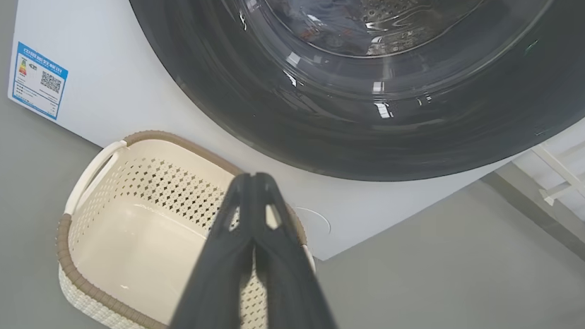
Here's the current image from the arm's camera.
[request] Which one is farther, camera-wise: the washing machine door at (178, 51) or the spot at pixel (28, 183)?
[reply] The spot at pixel (28, 183)
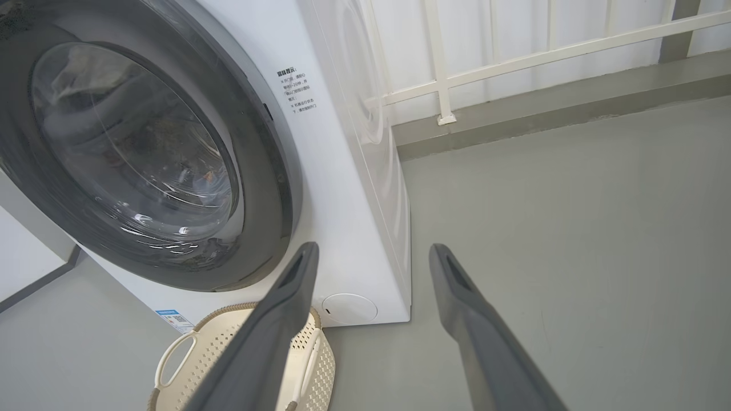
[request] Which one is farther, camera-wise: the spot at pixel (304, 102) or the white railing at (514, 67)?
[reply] The white railing at (514, 67)
